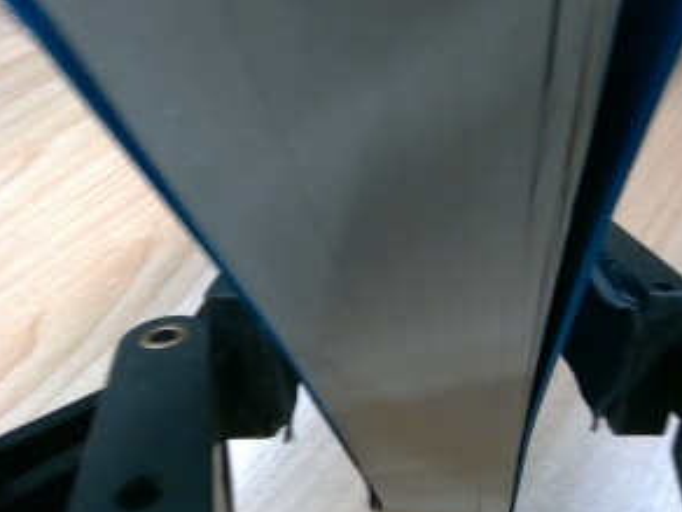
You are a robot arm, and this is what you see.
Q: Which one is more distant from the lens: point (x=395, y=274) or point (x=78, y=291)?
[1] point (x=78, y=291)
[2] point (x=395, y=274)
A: [1] point (x=78, y=291)
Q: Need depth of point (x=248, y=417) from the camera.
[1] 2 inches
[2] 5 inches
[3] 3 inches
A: [3] 3 inches
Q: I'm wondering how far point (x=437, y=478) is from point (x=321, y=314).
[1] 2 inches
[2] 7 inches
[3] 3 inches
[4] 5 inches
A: [1] 2 inches
